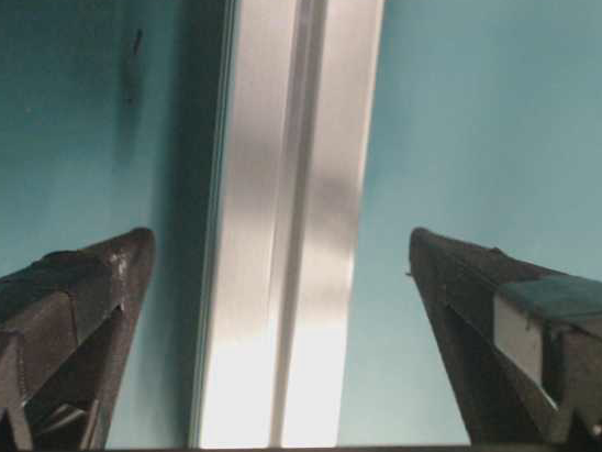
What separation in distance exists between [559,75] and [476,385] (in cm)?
11.6

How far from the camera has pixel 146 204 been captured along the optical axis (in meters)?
0.19

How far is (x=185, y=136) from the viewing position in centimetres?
18.6

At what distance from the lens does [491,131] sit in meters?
0.21

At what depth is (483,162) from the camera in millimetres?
207

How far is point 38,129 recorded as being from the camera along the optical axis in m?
0.18

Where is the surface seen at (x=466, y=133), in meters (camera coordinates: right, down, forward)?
(0.049, -0.027, 0.205)

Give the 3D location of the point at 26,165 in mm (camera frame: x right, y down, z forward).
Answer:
(-72, -16, 182)

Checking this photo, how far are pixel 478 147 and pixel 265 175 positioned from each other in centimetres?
9.0

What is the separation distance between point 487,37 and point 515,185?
0.145 feet

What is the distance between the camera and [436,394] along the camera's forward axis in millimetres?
217

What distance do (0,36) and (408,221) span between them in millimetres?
122

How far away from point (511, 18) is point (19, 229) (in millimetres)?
150

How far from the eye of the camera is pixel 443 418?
8.62 inches

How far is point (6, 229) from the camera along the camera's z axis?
0.18 meters

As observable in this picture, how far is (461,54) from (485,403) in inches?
4.38

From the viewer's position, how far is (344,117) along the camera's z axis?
0.14m

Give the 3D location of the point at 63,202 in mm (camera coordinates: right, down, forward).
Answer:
(-63, -6, 185)
